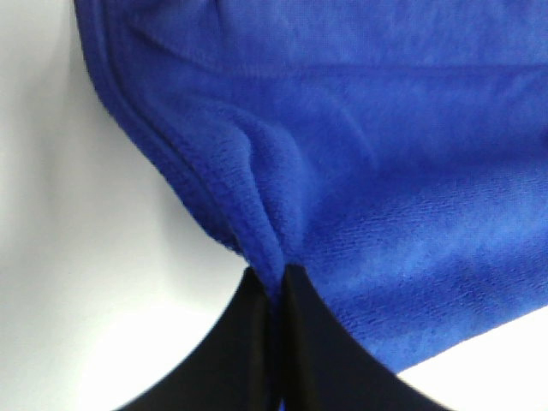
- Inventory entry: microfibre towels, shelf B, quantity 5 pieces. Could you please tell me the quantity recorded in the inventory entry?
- 5 pieces
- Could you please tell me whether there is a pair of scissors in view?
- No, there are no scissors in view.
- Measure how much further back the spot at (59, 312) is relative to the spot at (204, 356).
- about 8.7 cm
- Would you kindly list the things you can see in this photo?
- A blue cloth on a pale surface, and the dark gripper at the bottom edge.
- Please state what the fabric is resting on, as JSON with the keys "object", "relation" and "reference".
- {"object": "blue cloth", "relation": "on", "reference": "white surface"}
